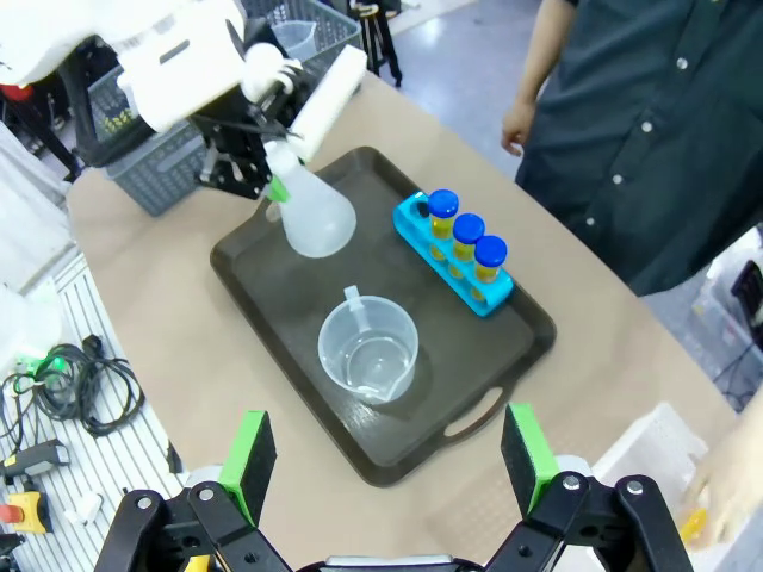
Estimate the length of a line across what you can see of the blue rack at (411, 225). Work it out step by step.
Actual size ≈ 17.3 cm
Edges: (401, 203), (501, 303)
Size in the image = √((501 − 401)² + (303 − 203)²) = 141 px
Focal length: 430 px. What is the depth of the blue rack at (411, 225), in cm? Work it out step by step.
Depth = focal length × actual size ÷ size in the image = 430 × 17.3 ÷ 141 = 52.8 cm
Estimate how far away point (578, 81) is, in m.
0.490
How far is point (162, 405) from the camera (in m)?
0.514
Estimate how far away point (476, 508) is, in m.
0.443
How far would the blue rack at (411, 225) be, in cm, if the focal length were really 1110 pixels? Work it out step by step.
Depth = focal length × actual size ÷ size in the image = 1110 × 17.3 ÷ 141 = 136.2 cm
